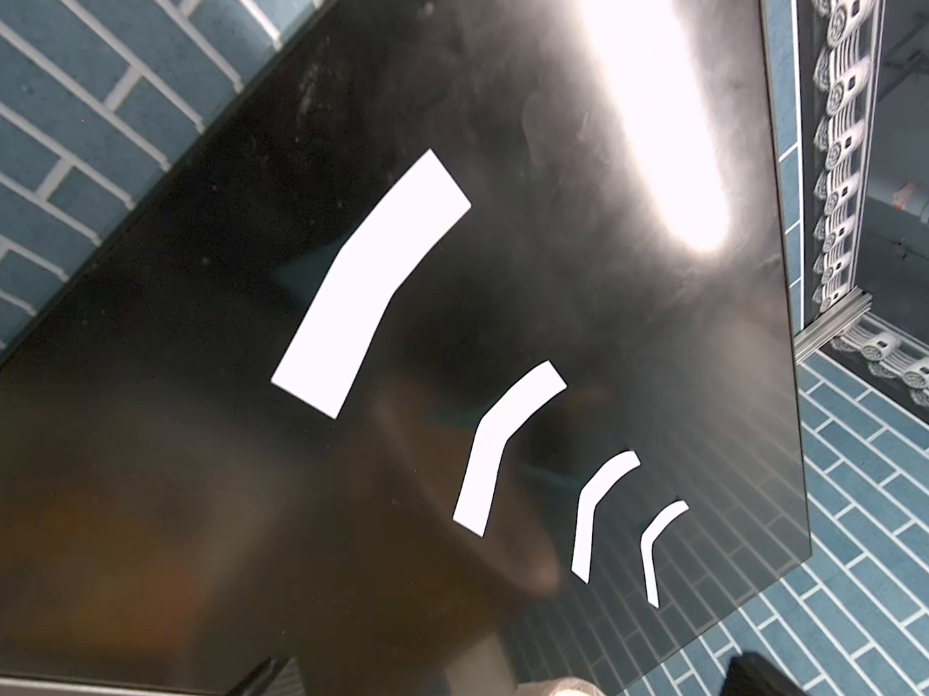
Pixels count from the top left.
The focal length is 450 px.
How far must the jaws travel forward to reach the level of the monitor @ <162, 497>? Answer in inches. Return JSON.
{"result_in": 2.5}
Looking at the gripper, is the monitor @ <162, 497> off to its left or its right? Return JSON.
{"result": "left"}
